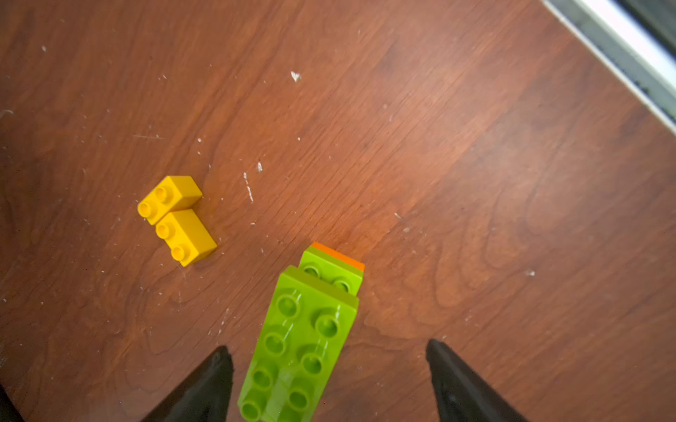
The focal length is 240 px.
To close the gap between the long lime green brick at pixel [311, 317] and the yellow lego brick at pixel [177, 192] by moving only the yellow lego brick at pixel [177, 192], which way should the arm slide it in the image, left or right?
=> right
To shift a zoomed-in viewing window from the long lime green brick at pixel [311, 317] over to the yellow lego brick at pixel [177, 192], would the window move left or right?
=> left
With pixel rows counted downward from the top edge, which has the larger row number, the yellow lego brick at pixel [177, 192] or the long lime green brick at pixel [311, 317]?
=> the long lime green brick
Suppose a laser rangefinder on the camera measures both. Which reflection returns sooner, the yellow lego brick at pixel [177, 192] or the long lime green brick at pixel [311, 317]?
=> the long lime green brick
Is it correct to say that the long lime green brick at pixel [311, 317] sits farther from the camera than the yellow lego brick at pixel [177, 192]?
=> no
